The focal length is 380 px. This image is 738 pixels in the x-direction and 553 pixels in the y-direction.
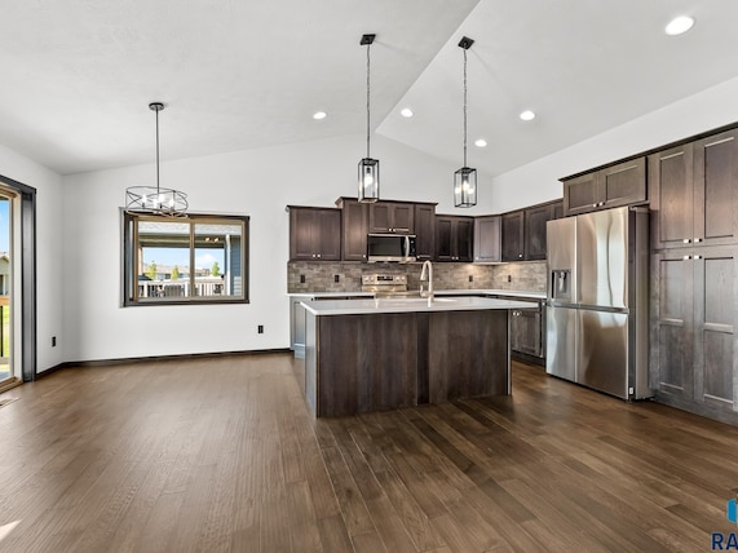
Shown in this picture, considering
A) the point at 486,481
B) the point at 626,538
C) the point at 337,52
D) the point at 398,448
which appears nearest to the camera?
the point at 626,538

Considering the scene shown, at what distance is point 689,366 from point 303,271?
14.7 feet

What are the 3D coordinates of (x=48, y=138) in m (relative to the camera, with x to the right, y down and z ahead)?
(-3.11, -1.33, 3.60)

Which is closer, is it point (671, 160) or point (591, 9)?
point (591, 9)

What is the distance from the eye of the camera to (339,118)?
4.97m

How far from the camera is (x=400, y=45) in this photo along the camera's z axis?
3.38m

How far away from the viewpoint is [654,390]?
3597mm

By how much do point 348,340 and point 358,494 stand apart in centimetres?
139

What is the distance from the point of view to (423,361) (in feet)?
11.5

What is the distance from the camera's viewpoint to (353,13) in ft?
9.02

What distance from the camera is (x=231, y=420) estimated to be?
3020 millimetres

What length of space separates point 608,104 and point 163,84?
167 inches

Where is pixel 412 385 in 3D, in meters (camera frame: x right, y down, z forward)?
(0.39, 0.98, 3.45)

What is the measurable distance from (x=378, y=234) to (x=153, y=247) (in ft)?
10.5

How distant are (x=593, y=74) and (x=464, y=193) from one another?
5.70 feet

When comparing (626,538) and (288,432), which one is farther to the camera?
(288,432)

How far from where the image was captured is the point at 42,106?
9.82 feet

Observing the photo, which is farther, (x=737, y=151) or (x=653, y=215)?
(x=653, y=215)

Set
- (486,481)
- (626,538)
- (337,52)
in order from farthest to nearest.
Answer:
(337,52)
(486,481)
(626,538)

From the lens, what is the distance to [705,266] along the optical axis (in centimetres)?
319

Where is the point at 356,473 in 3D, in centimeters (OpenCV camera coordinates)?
(-8, 115, 223)

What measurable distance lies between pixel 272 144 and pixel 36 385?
3999mm

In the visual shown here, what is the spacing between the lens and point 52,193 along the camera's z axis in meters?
4.49
